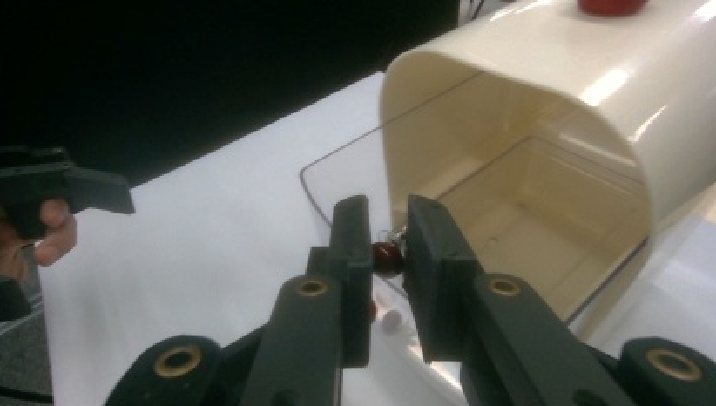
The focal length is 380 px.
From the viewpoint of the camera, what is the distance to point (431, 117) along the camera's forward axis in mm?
215

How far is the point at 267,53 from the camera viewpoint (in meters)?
0.969

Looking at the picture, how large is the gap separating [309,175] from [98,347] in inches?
10.47

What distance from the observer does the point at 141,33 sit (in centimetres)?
76.7

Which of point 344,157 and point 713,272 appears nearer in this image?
point 344,157

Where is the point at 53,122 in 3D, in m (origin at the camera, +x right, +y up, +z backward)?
(-0.628, 0.165, -0.764)

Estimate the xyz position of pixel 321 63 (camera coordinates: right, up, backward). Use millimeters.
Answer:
(-107, 407, -1099)

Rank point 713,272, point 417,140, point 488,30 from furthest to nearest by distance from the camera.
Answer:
1. point 713,272
2. point 417,140
3. point 488,30

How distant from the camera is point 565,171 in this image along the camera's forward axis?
12.10 inches

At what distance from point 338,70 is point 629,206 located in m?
0.996

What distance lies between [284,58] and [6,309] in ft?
3.124

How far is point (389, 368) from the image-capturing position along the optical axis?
27.1 centimetres

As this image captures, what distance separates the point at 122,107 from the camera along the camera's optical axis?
2.695 ft

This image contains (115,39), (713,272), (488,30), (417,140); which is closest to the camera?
(488,30)

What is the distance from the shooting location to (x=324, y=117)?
52.0 centimetres

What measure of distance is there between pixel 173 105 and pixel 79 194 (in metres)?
0.744

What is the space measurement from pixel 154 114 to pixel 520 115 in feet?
2.795

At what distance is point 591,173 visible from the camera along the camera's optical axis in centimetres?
29.4

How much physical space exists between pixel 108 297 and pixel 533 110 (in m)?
0.395

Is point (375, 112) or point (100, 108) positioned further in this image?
point (100, 108)

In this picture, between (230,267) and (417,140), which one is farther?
(230,267)

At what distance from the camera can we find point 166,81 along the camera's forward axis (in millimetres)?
847

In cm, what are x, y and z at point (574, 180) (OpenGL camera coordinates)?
(17.4, 1.8, -30.6)
